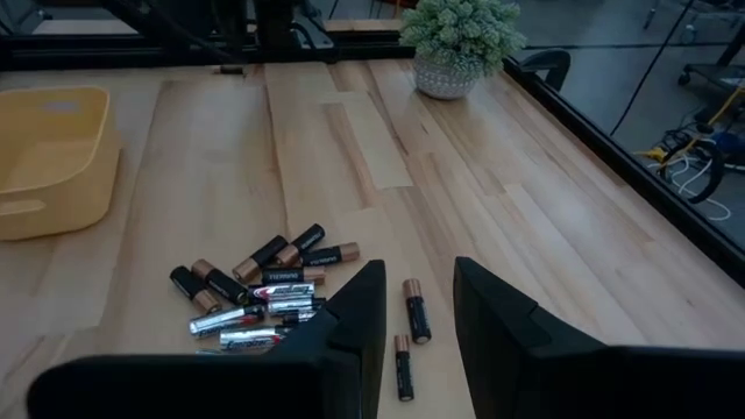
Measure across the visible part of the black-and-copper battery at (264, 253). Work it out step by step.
Actual size: about 4.9 cm
Opposite edges: (236, 279), (283, 238)
Apparent size = sqrt((283 - 236)^2 + (279 - 238)^2) = 62 px
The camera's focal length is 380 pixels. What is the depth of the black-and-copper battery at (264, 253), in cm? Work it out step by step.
Depth = focal length * actual size / apparent size = 380 * 4.9 / 62 = 30.0 cm
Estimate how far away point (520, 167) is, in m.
0.440
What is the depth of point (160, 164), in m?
0.386
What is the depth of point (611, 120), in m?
2.243
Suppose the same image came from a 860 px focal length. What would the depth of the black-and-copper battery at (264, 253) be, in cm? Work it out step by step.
Depth = focal length * actual size / apparent size = 860 * 4.9 / 62 = 68.0 cm
